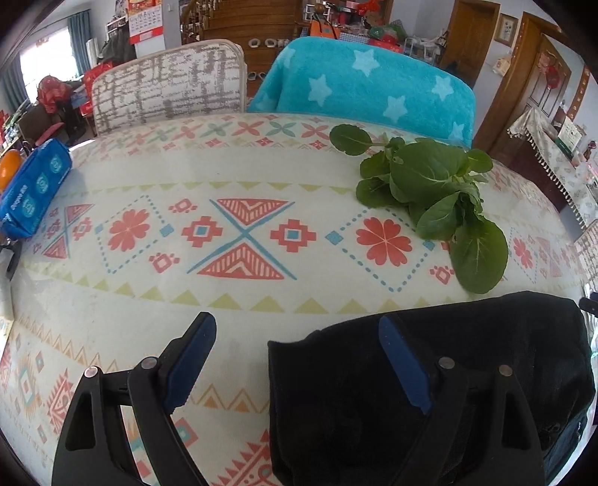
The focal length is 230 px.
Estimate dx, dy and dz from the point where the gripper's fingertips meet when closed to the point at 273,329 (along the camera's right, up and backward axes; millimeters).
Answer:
(-16, -18, -19)

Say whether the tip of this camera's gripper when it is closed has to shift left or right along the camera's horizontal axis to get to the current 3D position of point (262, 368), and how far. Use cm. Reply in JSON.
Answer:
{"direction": "left", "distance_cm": 2.3}

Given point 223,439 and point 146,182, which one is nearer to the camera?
point 223,439

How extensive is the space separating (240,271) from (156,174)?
0.17m

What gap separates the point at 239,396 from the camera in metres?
0.12

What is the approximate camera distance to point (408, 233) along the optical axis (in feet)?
0.67

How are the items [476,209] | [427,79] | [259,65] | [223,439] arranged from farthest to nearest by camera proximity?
[259,65] > [427,79] > [476,209] > [223,439]

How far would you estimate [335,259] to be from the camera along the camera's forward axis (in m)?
0.18

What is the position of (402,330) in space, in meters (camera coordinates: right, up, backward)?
(0.047, -0.035, -0.091)

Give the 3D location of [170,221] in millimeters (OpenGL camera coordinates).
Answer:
(-118, 28, -190)

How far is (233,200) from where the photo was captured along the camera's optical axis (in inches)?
8.15

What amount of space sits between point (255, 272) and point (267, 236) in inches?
1.34

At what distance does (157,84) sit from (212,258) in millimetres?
430

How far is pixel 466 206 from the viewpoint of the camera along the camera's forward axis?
0.20m

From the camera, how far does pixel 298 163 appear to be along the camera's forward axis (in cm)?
24.2

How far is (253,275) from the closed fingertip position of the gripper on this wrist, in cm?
5.4

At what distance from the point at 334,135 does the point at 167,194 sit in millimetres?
193

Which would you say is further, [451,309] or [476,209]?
[476,209]

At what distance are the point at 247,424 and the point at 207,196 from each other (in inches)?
7.78

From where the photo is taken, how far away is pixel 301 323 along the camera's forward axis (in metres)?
0.15

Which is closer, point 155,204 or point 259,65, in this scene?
point 155,204

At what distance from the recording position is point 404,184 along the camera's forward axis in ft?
0.63

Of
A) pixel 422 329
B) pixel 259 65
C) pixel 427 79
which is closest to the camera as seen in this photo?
pixel 422 329

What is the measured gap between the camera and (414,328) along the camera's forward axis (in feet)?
0.48

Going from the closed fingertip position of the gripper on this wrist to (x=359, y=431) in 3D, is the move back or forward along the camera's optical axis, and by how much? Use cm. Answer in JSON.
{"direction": "back", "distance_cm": 2.6}

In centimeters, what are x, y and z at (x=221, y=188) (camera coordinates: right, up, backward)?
(-7.6, 6.3, -21.5)

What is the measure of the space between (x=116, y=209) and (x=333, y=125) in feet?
1.02
